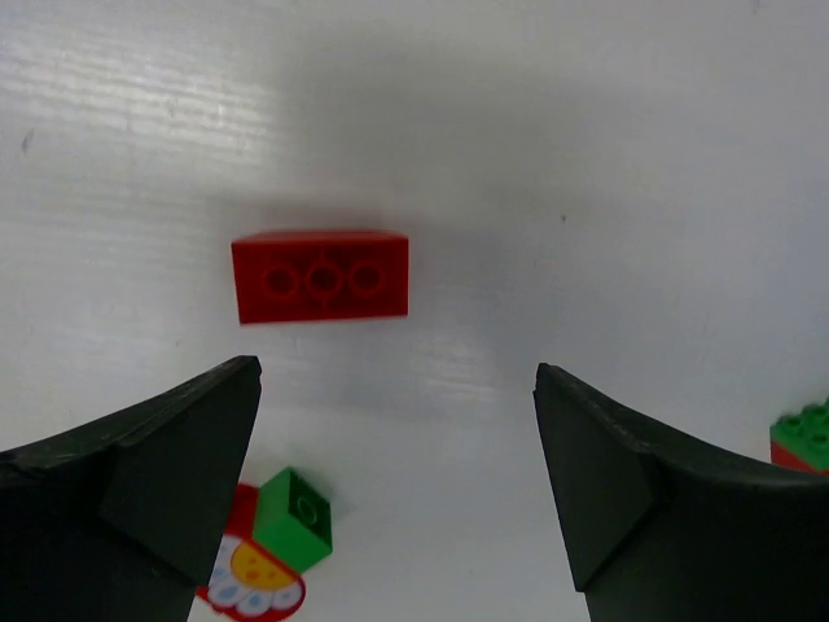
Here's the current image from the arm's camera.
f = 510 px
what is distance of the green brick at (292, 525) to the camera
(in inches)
8.5
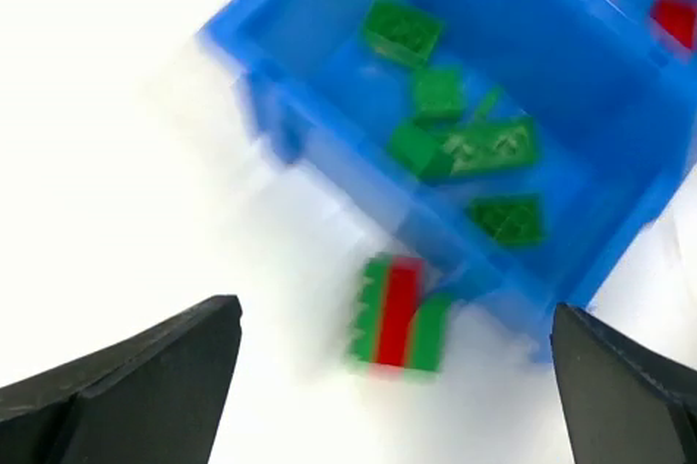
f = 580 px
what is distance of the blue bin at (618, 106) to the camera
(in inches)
13.1
